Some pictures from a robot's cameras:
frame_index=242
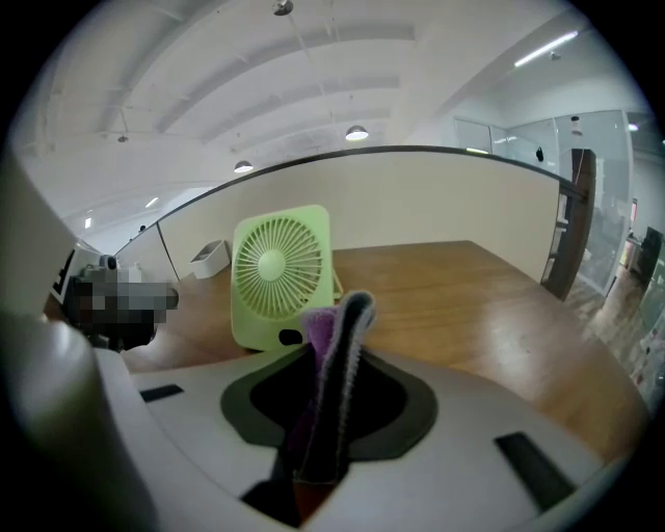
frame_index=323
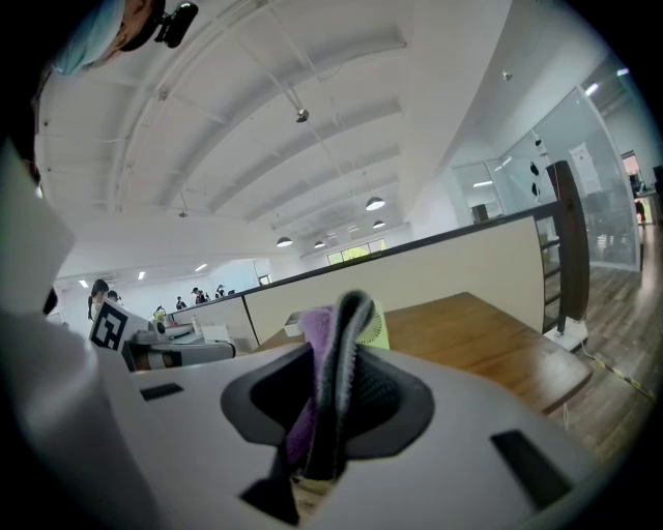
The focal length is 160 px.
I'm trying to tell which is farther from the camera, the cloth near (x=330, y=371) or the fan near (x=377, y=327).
the fan
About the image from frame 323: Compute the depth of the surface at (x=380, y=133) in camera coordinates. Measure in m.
2.972 m
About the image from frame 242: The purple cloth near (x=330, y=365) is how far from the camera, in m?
0.077 m
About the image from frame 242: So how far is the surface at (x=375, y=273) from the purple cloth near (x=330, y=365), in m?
0.247 m
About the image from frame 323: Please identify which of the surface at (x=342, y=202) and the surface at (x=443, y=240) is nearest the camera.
the surface at (x=443, y=240)
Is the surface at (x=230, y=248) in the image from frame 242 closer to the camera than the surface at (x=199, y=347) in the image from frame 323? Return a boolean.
false
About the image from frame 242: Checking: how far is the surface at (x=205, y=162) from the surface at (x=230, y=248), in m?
5.459 m
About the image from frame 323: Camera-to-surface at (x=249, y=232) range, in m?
5.288 m
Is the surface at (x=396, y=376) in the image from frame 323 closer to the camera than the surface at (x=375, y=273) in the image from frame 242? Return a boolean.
true
